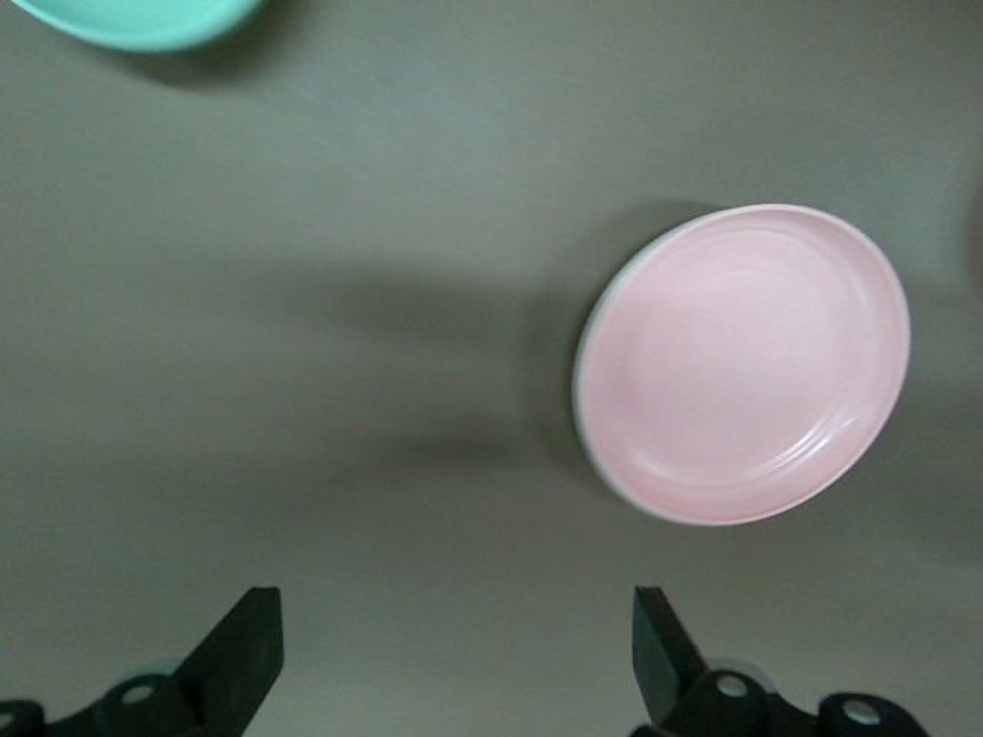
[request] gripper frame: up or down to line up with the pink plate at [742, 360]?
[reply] You'd move up.
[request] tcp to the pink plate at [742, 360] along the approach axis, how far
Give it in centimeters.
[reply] 20.8 cm or so.
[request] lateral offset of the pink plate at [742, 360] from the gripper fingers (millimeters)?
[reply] Roughly 162 mm right.
